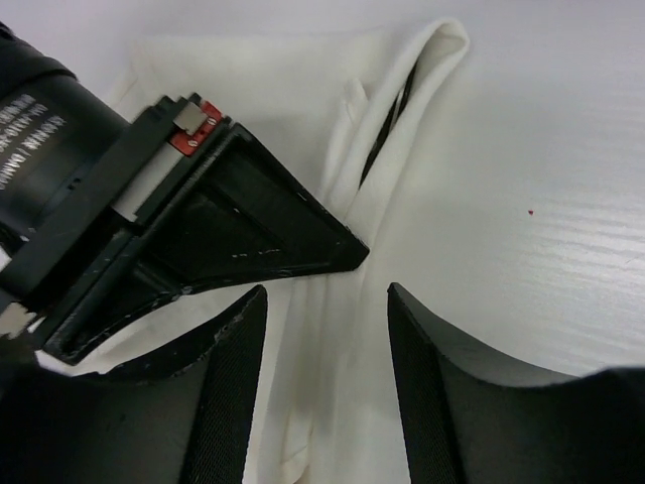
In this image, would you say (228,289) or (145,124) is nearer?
(145,124)

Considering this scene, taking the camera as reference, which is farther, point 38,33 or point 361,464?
point 38,33

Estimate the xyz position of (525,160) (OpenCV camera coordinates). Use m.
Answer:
(0.087, -0.036, 0.172)

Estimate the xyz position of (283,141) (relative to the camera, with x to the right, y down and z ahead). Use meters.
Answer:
(-0.026, -0.059, 0.230)

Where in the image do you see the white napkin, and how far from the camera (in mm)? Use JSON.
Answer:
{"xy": [403, 121], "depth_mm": 193}

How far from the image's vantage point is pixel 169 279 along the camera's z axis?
0.14 metres

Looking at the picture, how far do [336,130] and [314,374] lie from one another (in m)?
0.13

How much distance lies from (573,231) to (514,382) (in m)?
0.12

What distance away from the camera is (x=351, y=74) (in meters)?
0.22

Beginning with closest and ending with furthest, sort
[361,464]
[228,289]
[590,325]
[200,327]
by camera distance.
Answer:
1. [200,327]
2. [590,325]
3. [361,464]
4. [228,289]

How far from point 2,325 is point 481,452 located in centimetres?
13.0

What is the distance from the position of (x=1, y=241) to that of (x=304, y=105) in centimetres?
15.7

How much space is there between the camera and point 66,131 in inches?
5.09

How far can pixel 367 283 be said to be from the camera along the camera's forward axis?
19.5 centimetres

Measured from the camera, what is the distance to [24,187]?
0.412 ft

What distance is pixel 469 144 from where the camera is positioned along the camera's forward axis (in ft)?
0.60

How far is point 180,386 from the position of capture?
0.213 ft

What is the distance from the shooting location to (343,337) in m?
0.20
